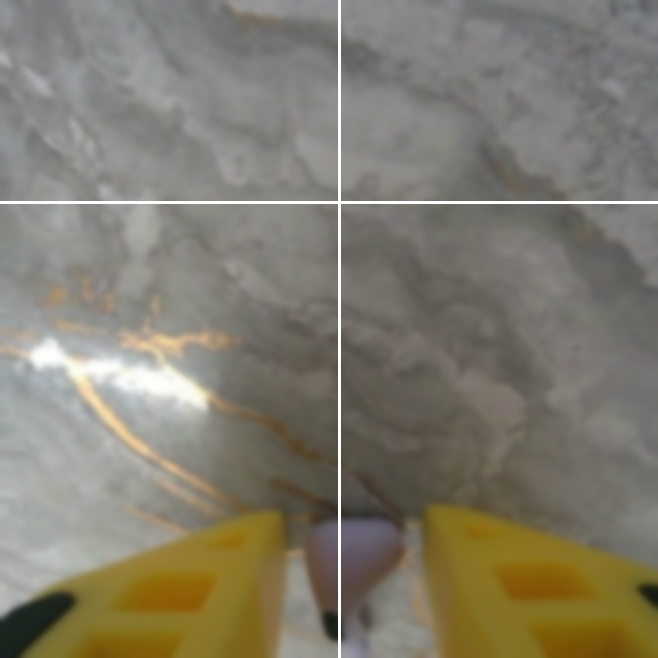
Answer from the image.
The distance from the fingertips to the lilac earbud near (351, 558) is 0.008 meters.
